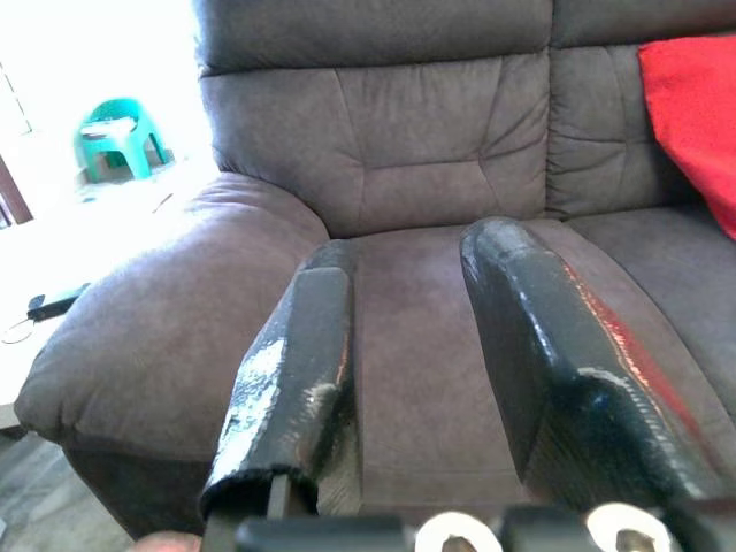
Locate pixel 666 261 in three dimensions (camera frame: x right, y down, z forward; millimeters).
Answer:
(475, -9, 726)

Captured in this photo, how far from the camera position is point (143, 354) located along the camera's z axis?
42.4 centimetres

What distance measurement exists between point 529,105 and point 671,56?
262 mm

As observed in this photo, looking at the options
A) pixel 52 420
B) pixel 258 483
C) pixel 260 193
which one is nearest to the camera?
pixel 258 483

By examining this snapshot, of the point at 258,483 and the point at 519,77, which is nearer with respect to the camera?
the point at 258,483

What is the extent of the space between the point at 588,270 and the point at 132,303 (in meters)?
0.633

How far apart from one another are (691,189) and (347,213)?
685 millimetres

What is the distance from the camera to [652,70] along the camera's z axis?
34.13 inches

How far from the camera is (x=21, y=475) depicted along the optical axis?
103.1 centimetres

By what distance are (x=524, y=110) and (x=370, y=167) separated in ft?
1.073

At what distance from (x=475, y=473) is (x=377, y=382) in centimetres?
14.4

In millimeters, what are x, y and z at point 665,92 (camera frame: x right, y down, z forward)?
(556, -326, 854)

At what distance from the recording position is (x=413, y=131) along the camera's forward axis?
890 mm

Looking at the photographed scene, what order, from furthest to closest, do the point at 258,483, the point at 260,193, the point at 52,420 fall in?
1. the point at 260,193
2. the point at 52,420
3. the point at 258,483

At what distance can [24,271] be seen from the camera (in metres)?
1.155

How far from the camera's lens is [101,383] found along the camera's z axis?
16.25 inches

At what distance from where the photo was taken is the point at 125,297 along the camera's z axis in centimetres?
47.8

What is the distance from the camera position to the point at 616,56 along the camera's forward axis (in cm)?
89.1

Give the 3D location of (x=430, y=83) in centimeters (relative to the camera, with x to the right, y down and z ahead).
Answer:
(12.3, -35.7, 89.2)

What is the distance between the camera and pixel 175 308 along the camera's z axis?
1.537 feet

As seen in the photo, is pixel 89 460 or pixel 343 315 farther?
pixel 89 460

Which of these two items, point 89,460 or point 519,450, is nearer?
point 519,450

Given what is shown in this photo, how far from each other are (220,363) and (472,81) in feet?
2.407
